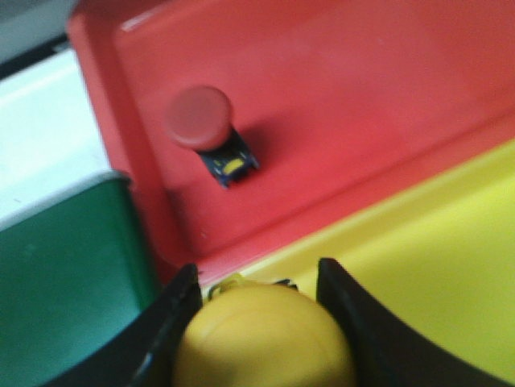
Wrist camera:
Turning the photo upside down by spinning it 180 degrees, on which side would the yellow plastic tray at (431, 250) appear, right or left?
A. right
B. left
B
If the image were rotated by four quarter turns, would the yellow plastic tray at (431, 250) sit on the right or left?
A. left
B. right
B
